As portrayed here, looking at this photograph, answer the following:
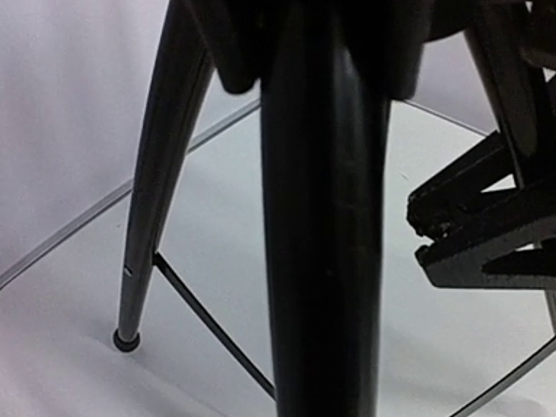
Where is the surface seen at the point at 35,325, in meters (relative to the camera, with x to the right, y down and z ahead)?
(-0.191, 0.088, 0.347)

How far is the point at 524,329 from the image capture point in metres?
0.347

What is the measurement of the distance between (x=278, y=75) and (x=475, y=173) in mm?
90

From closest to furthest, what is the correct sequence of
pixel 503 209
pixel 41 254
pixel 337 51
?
pixel 337 51 → pixel 503 209 → pixel 41 254

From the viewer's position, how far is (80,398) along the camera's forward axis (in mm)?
304

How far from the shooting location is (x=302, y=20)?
0.158 feet

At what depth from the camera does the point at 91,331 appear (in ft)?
1.133

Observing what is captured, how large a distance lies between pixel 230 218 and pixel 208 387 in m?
0.166

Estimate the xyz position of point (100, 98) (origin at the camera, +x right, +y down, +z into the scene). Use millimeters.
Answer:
(-159, -98, 414)

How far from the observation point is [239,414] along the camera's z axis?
30.1 centimetres

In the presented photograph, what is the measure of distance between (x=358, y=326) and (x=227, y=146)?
0.473 metres

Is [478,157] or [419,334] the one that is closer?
[478,157]

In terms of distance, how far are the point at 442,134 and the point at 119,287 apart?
0.393 meters

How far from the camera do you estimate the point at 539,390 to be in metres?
0.306

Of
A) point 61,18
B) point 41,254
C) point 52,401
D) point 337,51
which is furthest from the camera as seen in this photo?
point 41,254

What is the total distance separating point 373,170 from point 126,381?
311 mm

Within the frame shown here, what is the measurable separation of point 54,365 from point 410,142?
1.389 ft

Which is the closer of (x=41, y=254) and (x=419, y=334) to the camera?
(x=419, y=334)

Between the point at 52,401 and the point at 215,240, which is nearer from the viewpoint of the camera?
the point at 52,401

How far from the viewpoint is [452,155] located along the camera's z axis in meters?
0.520

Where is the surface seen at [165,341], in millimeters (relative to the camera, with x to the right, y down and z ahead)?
(-83, 95, 341)

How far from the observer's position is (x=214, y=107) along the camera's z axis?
21.52 inches

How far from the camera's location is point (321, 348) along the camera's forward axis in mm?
60
